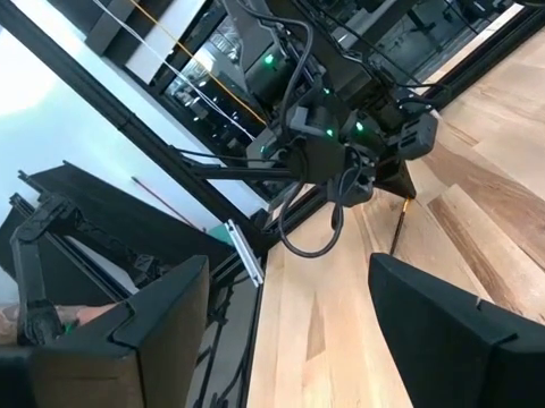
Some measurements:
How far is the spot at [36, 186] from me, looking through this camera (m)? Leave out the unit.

2.595

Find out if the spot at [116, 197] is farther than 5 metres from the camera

No

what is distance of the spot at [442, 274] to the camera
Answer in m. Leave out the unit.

0.376

